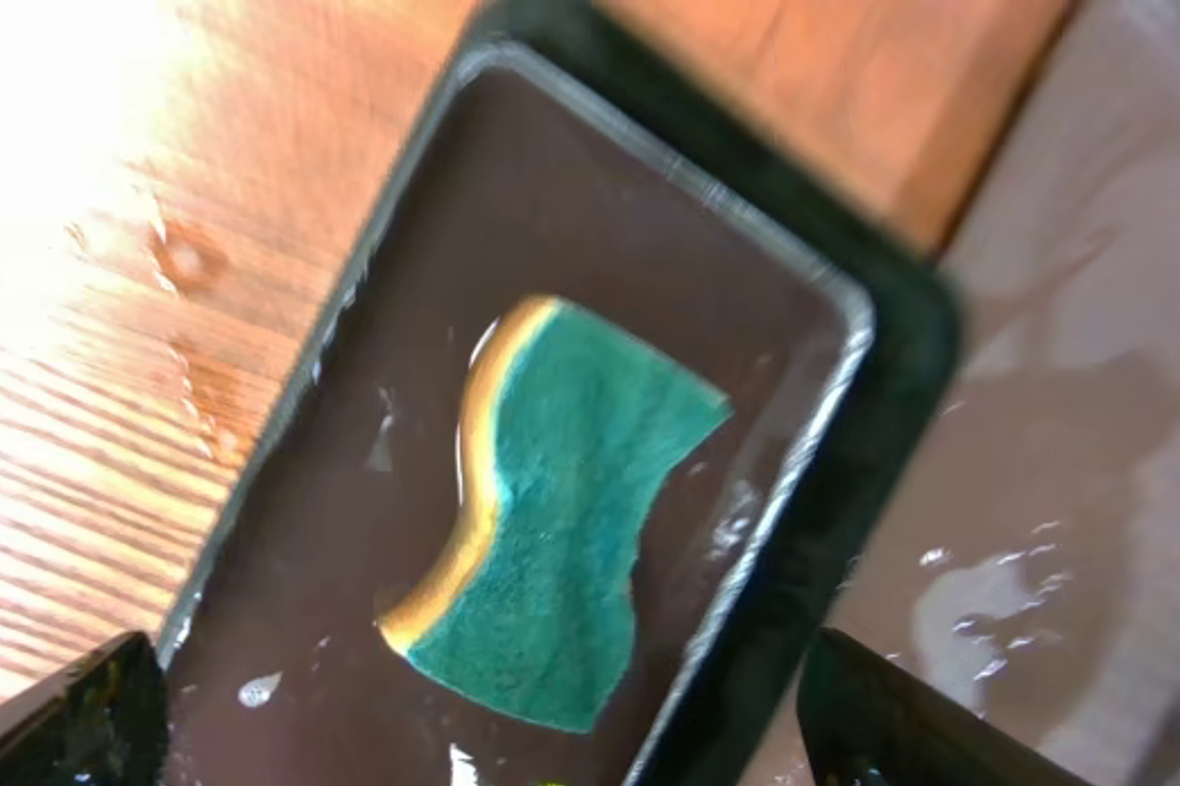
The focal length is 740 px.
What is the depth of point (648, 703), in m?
0.268
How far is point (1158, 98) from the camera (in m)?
0.291
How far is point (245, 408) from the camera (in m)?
0.210
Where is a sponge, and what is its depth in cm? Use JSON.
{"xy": [590, 415], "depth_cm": 20.6}
